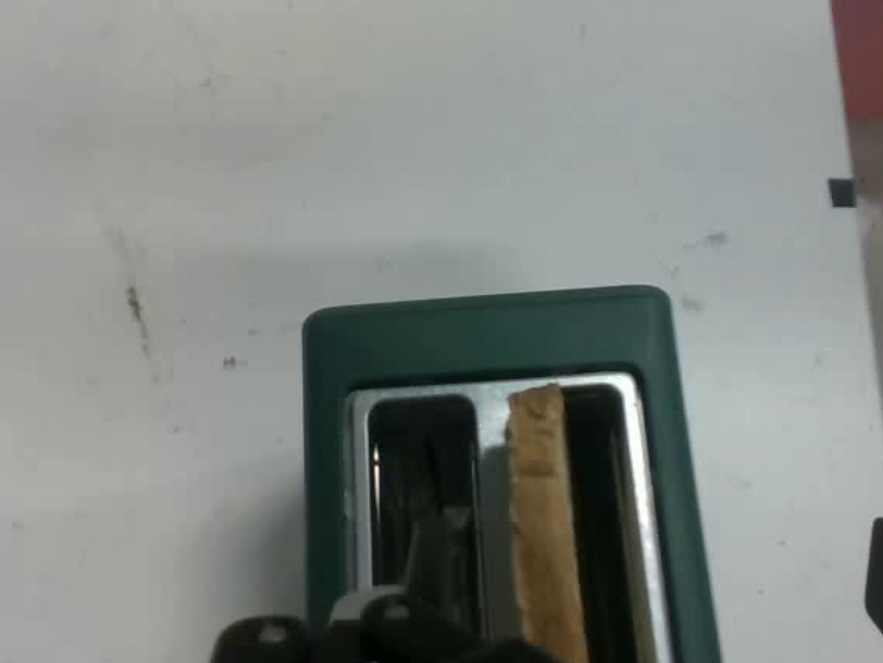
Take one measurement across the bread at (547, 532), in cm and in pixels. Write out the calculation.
True size ~ 1.6 cm
Opposite edges: (511, 536), (572, 530)
Size in pixels = sqrt((572 - 511)**2 + (536 - 530)**2) = 61 px
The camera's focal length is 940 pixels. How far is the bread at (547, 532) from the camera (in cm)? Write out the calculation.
Distance = focal length * true size / size in pixels = 940 * 1.6 / 61 = 24.7 cm
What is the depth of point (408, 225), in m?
0.52
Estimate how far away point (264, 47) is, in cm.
56.4
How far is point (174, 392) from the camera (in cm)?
48.6
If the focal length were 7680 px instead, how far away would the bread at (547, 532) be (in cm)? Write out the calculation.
Distance = focal length * true size / size in pixels = 7680 * 1.6 / 61 = 201.4 cm
